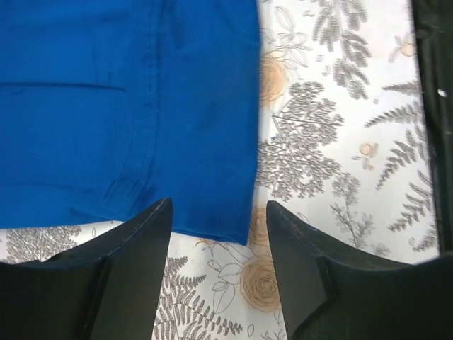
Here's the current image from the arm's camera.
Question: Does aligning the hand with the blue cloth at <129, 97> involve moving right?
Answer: No.

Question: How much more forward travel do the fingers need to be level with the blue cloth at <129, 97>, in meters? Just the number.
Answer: 0.090

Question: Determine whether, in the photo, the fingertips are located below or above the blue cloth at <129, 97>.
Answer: Below.

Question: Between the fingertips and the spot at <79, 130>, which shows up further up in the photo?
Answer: The spot at <79, 130>.

